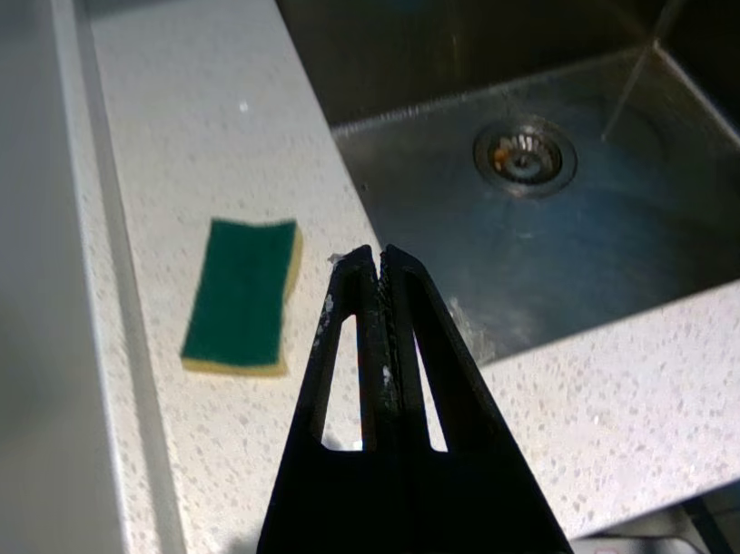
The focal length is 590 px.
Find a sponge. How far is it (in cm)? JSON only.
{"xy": [231, 346], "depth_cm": 34.4}
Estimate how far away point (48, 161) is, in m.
0.313
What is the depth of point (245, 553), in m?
0.298
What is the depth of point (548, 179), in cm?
68.6
